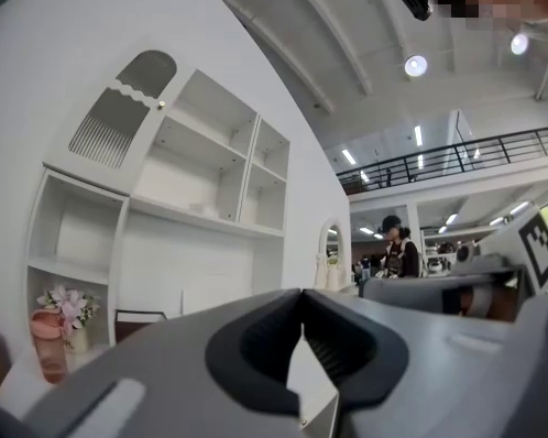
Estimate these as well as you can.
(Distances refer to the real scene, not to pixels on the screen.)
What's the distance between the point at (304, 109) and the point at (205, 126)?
519.2 cm.
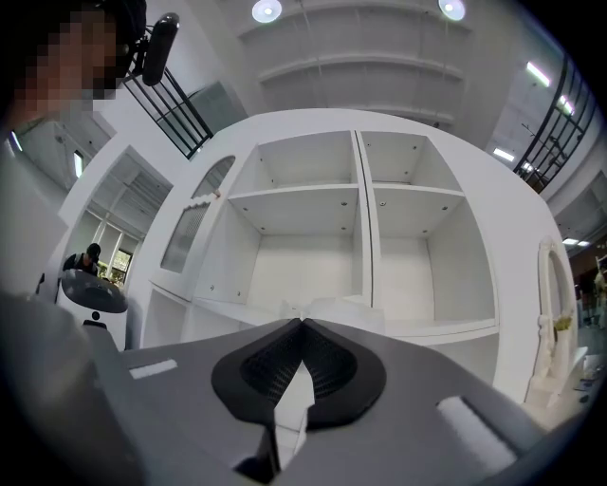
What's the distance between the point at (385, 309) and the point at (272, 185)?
72.3 cm.
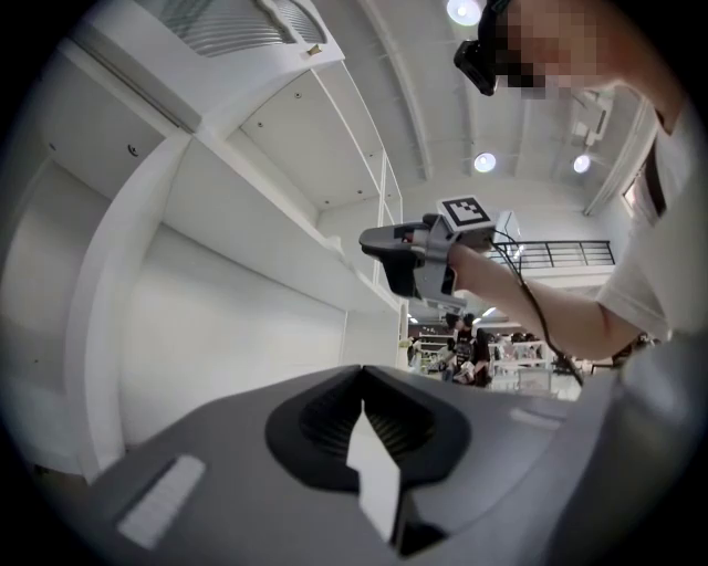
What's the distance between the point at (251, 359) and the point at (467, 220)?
49.5 cm.
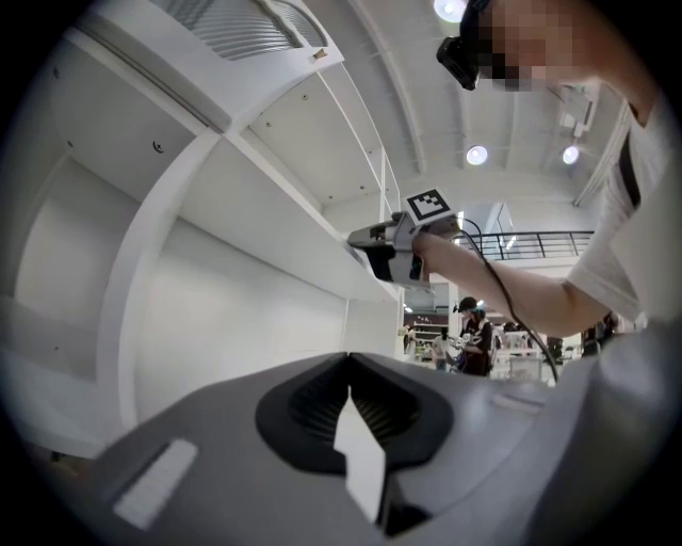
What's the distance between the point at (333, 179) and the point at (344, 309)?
53.7 cm.
